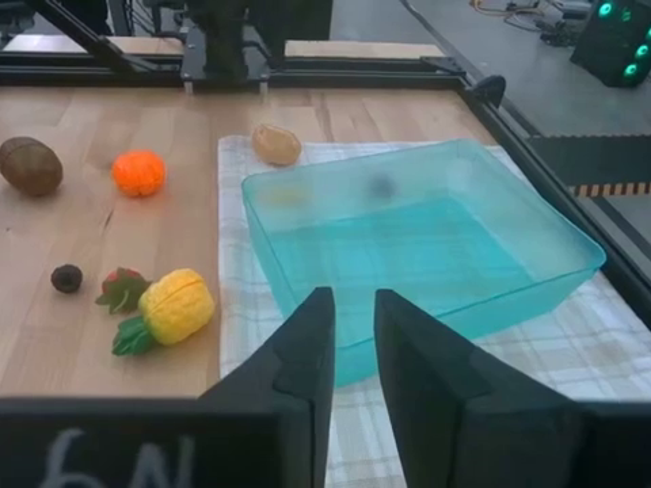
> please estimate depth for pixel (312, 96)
I'd say 642 mm.
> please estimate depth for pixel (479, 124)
I'd say 633 mm.
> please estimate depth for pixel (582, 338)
I'd say 375 mm.
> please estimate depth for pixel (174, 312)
I'd say 317 mm.
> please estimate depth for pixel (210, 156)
I'd say 516 mm.
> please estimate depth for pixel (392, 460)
I'd say 288 mm.
